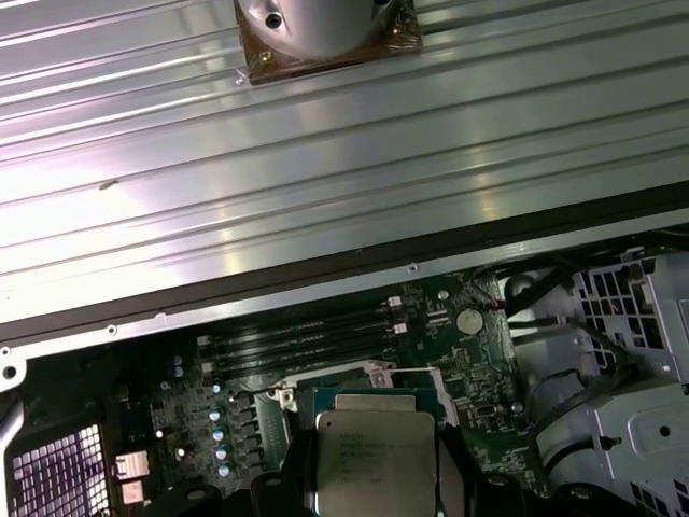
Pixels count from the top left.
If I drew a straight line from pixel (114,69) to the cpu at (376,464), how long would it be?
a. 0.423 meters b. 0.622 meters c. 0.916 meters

a

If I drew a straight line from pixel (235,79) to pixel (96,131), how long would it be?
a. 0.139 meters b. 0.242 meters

a

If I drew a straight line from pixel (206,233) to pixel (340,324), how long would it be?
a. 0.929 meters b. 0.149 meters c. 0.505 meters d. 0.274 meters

b

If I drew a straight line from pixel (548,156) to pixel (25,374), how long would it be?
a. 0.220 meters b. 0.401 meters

b

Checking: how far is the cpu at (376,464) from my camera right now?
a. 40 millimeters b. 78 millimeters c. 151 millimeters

c

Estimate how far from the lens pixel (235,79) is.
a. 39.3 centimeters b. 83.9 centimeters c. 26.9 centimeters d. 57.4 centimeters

a

